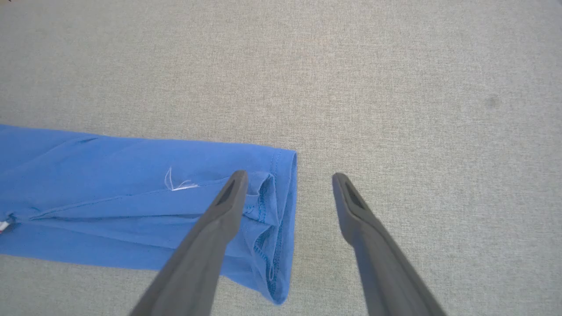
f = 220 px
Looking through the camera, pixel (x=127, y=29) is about 276mm away.
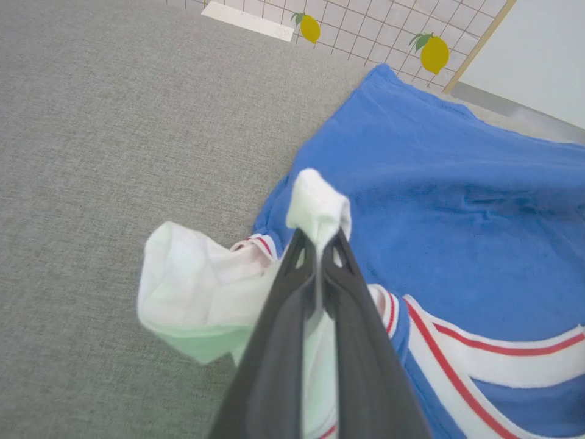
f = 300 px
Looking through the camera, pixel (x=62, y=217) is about 164mm away.
